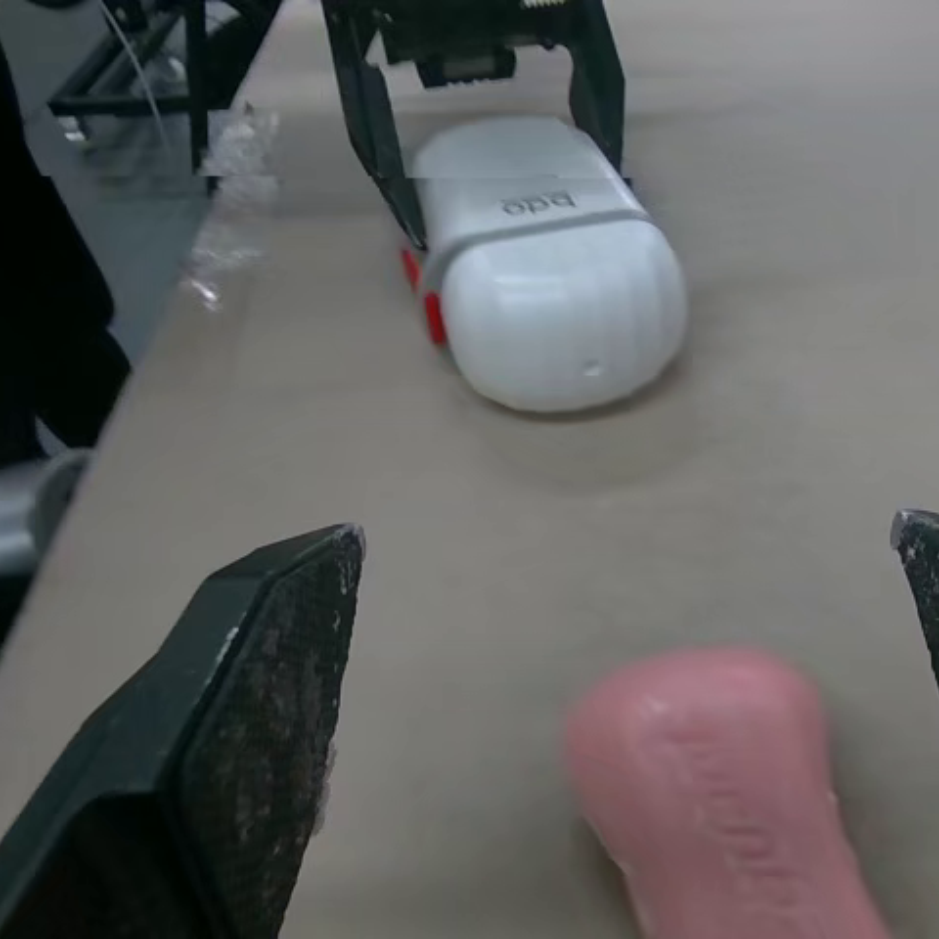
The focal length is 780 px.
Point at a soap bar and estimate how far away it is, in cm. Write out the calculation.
Pixel: (726, 801)
Endpoints: (605, 847), (832, 779)
Apparent size = √((832 - 605)² + (847 - 779)²) = 237 px
Physical size ≈ 4.2 cm
Distance = focal length × physical size / apparent size = 780 × 4.2 / 237 = 13.8 cm
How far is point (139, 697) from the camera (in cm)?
6.1
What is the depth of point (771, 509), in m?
0.20
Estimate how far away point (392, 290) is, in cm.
27.2
